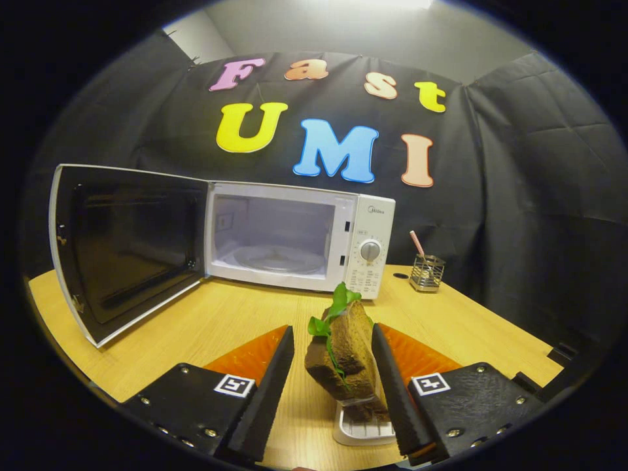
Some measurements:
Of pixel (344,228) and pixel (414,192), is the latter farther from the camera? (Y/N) Y
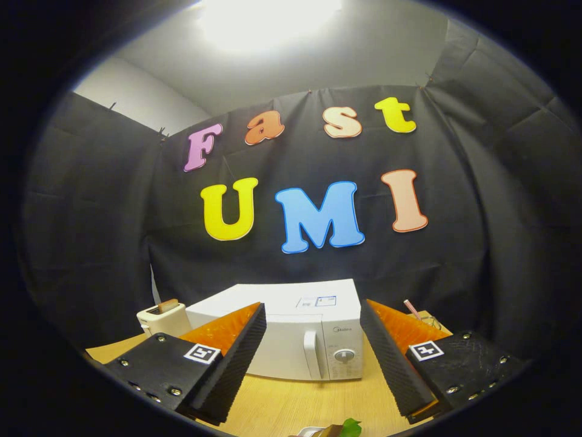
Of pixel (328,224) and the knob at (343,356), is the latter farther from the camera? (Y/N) N
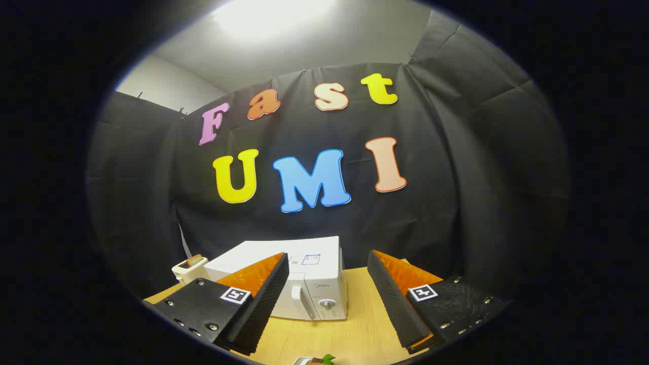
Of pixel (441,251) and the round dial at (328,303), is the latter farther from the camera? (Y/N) N
